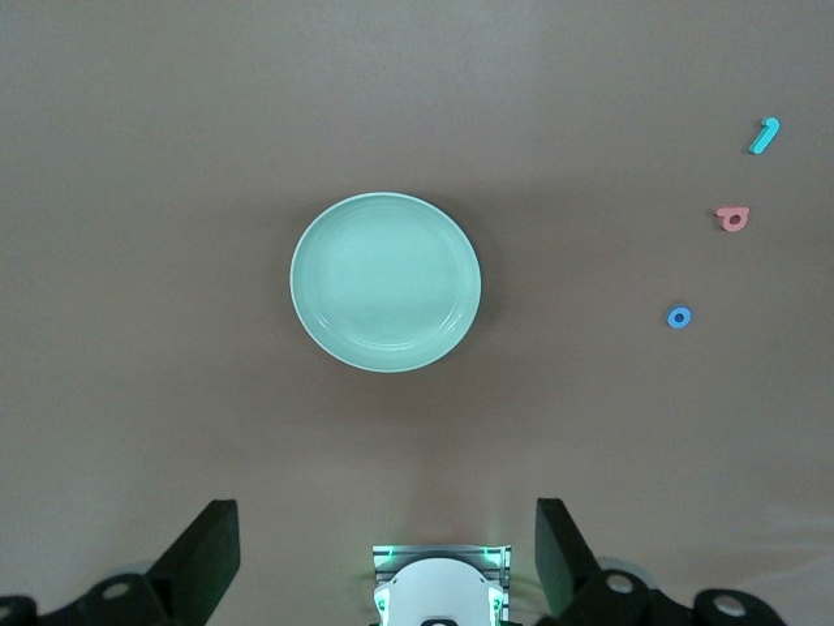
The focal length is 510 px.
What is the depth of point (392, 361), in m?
0.565
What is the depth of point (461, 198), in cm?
51.3
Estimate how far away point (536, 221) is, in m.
0.522
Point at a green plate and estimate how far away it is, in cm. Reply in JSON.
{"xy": [383, 274], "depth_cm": 54.2}
